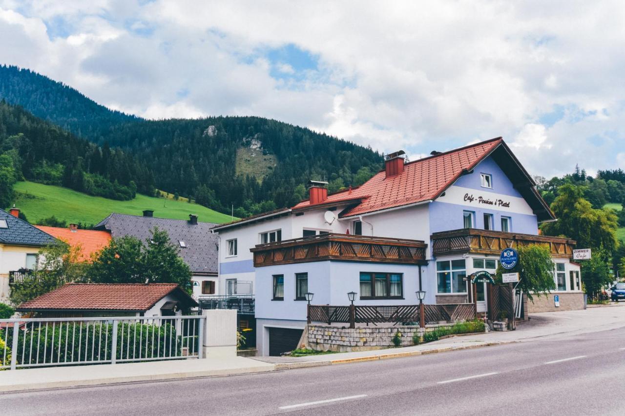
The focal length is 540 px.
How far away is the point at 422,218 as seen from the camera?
94.1 feet

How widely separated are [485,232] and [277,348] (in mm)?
12241

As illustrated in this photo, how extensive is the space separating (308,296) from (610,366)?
1419 centimetres

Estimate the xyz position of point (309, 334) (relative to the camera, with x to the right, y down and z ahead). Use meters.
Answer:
(-0.12, 5.67, 23.92)

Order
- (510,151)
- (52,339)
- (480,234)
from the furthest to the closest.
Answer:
(510,151) > (480,234) > (52,339)

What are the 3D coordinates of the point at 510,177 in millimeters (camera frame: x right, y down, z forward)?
(12261, -1870, 33094)

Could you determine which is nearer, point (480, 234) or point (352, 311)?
point (352, 311)

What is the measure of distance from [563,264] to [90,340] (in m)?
27.6

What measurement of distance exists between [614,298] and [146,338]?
1825 inches

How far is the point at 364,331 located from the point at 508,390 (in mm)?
11687

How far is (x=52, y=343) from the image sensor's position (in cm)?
1286

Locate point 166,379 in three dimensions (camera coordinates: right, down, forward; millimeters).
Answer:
(-3365, 3957, 12367)

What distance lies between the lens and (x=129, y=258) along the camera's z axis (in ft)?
112

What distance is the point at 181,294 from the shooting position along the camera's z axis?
2781 centimetres

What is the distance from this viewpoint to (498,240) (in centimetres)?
2736

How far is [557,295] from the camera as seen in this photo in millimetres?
32562

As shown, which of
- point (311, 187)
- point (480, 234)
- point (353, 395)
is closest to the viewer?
point (353, 395)

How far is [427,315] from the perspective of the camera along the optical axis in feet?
73.9

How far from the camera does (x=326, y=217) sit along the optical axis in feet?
105

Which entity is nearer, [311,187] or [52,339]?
[52,339]

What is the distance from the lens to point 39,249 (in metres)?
39.4

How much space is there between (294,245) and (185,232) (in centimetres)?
3292

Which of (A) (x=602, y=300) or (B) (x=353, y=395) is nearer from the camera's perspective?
(B) (x=353, y=395)
